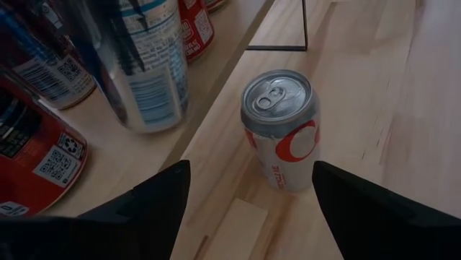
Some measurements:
**Question:** How far is the fingertip position from the silver Diet Coke can seen at x=281, y=130 (millimetres)? Roughly is fine. Return JSON.
**Answer:** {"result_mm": 69}

